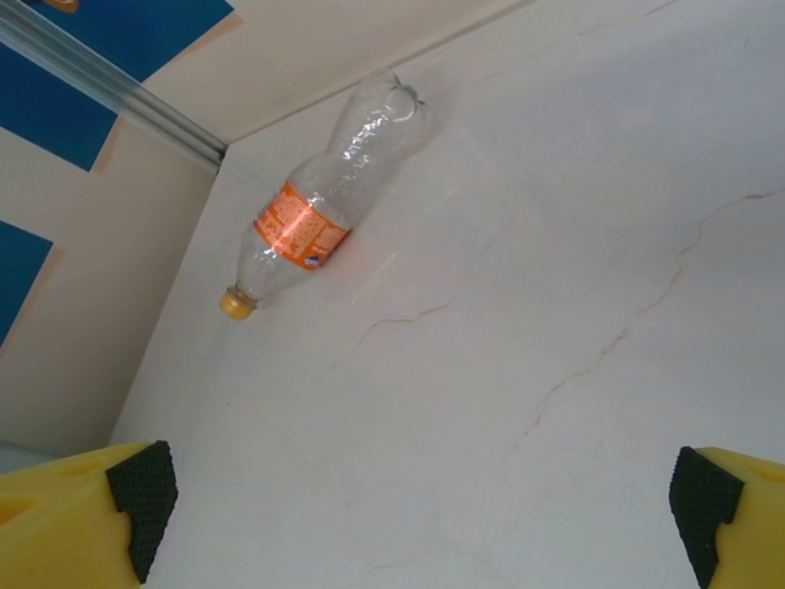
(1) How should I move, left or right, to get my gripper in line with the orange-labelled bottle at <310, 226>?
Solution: left
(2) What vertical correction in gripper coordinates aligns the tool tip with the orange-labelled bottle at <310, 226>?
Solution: 7.4 centimetres down
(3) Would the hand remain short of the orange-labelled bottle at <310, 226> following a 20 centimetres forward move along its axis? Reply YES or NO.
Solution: YES
